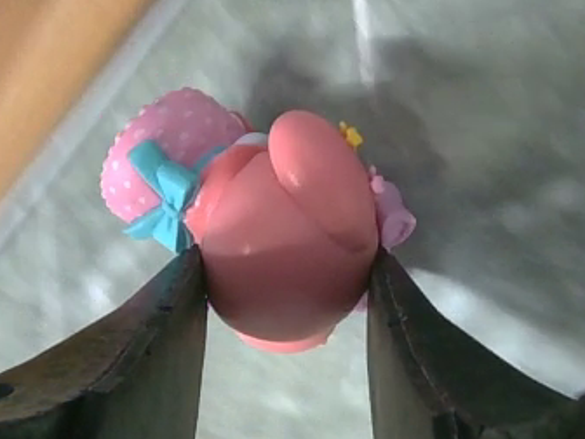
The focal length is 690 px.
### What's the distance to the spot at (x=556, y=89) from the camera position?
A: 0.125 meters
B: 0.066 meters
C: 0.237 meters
A

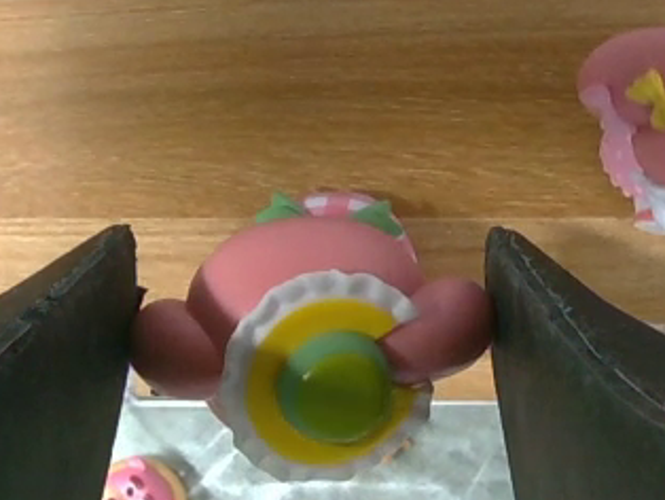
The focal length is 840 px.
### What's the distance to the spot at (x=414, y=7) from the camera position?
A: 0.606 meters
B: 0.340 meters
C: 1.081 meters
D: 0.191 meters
D

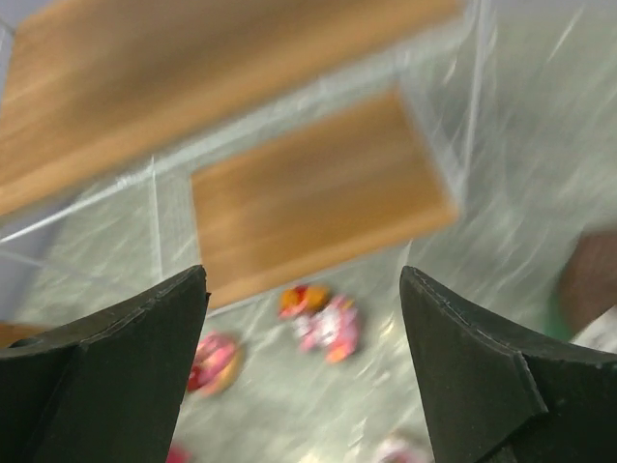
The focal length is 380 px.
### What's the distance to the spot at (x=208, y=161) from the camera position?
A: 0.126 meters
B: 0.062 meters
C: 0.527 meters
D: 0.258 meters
C

